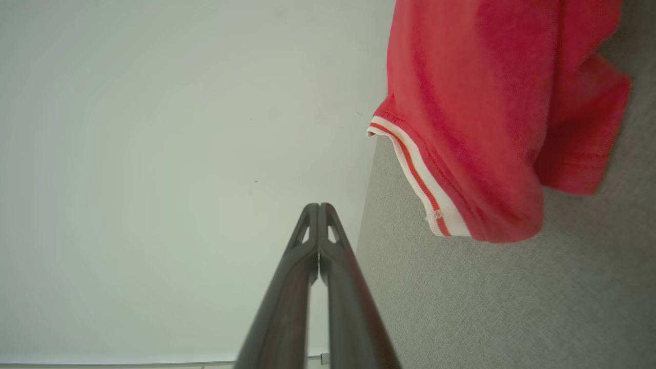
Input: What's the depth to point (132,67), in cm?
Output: 46.2 cm.
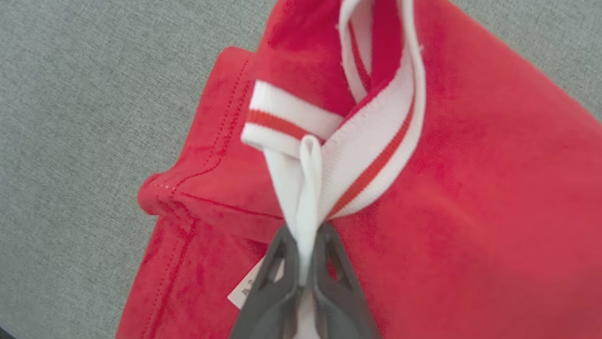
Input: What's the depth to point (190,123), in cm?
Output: 18.6 cm.
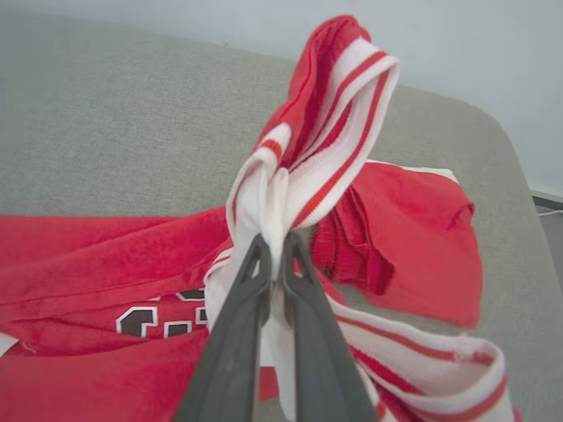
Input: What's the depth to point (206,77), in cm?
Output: 32.9 cm.
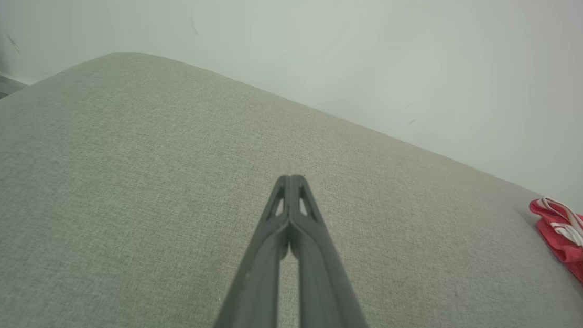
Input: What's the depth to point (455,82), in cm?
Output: 59.7 cm.
